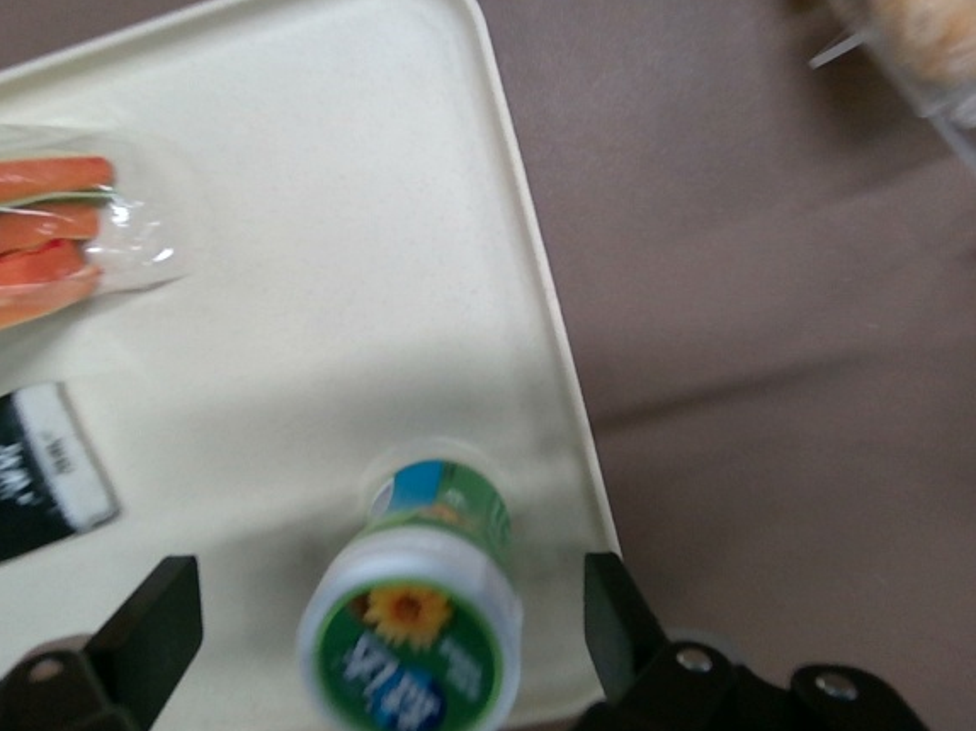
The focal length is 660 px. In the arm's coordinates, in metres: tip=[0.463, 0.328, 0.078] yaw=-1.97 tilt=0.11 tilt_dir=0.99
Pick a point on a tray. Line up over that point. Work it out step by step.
Tray: at (361, 325)
Spot straight below the gripper: (398, 560)
Gap right in the picture: about -0.026 m
Gap up in the picture: about 0.049 m
Picture right, in the arm's axes = (cos(yaw), sin(yaw)) = (cos(-1.97), sin(-1.97)) = (-0.389, -0.921)
Picture up, in the arm's axes = (-sin(yaw), cos(yaw)) = (0.921, -0.389)
Move = gap right * picture right + gap up * picture up = -0.026 * (-0.389, -0.921) + 0.049 * (0.921, -0.389) = (0.055, 0.005) m
Goal = tip + move = (0.463, 0.328) + (0.055, 0.005) = (0.518, 0.333) m
Distance to move = sqrt(0.055^2 + 0.005^2) = 0.055 m
Lined up to begin with (within 0.02 m)? 0.055 >= 0.02, so no
